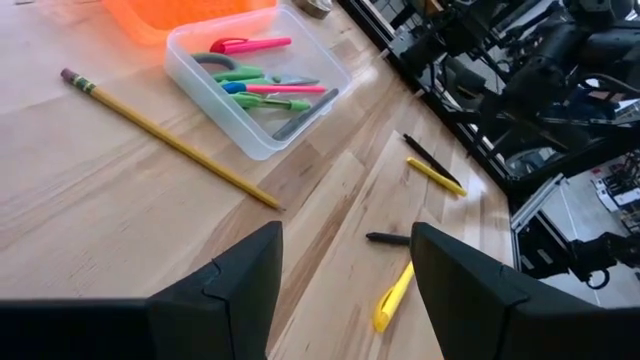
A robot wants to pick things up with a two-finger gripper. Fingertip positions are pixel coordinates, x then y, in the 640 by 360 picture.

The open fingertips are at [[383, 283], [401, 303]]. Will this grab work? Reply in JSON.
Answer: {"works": true}

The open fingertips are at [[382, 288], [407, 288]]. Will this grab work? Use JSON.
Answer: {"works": false, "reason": "slips"}

